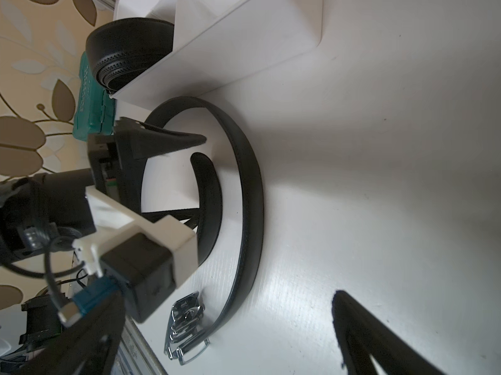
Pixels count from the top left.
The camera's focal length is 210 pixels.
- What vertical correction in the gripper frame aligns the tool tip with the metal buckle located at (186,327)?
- Down by 17.3 cm
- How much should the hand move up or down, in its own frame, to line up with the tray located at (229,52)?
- Up by 10.4 cm
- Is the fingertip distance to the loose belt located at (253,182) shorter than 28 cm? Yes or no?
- Yes
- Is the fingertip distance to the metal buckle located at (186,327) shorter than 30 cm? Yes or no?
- Yes
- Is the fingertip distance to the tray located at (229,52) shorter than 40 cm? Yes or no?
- Yes
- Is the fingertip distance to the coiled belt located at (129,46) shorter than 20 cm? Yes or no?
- No
